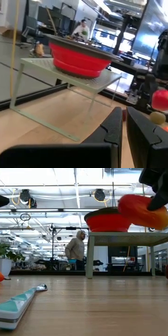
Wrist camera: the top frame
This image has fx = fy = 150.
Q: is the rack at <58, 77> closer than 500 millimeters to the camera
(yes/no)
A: yes
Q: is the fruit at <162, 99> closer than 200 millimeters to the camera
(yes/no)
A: no
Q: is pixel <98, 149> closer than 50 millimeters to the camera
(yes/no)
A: yes
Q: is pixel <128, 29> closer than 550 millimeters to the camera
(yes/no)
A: no
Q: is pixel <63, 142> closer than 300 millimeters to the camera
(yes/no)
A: no
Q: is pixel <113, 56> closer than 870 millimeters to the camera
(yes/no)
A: yes
